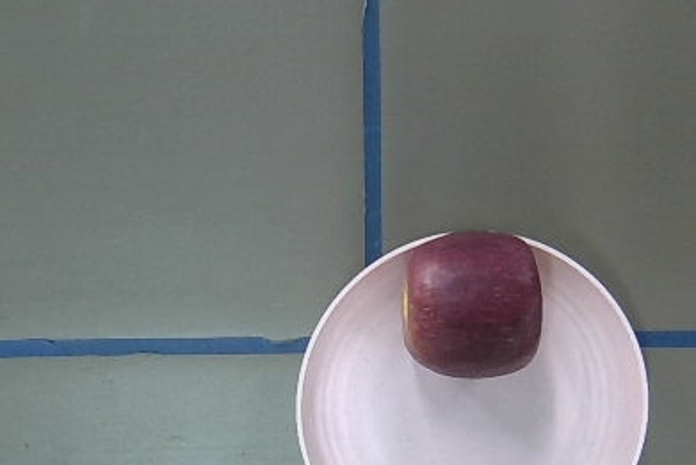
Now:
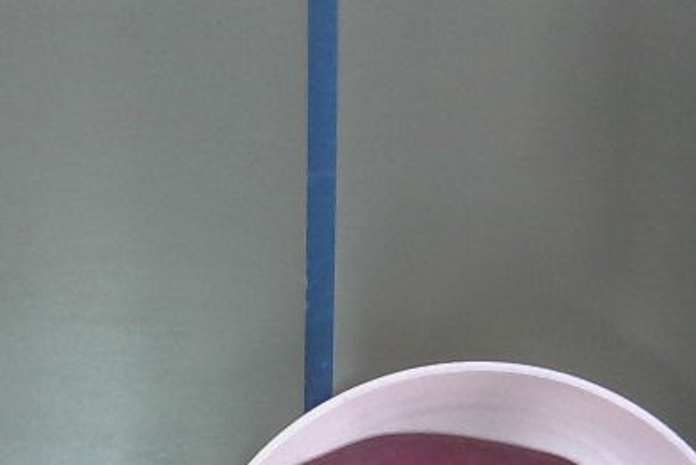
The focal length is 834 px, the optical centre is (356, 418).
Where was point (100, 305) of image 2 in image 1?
[240, 212]
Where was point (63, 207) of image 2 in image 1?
[218, 153]
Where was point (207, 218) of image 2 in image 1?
[304, 157]
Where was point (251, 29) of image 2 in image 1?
[328, 44]
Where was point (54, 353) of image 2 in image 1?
[212, 243]
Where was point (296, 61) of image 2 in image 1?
[355, 62]
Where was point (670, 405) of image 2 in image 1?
[585, 261]
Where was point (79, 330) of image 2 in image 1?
[227, 228]
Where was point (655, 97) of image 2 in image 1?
[567, 75]
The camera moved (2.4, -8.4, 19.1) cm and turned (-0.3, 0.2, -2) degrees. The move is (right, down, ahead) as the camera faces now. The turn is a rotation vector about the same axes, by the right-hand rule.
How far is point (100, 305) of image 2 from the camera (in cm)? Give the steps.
In image 1: (240, 212)
Lens distortion: small
Without the rotation = (240, 212) rotated by (0.3, -0.2, 2) degrees = (244, 203)
Disparity in x = 244 - 100 = 144 px
Pixels from centre = 244 - 356 = -112 px
Depth = (focal length · move right - pixels from centre · move ahead) / disparity = (834 · 2.4 - (-112) · 19.1) / 144 = (2001.6 - (-2139.2)) / 144 = 4140.8 / 144 = 28.8 cm
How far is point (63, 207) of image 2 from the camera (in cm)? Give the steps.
In image 1: (218, 153)
Lens distortion: small
Without the rotation = (218, 153) rotated by (0.3, -0.2, 2) degrees = (224, 143)
Disparity in x = 224 - 63 = 161 px
Pixels from centre = 224 - 356 = -132 px
Depth = (focal length · move right - pixels from centre · move ahead) / disparity = (834 · 2.4 - (-132) · 19.1) / 161 = (2001.6 - (-2521.2)) / 161 = 4522.8 / 161 = 28.1 cm
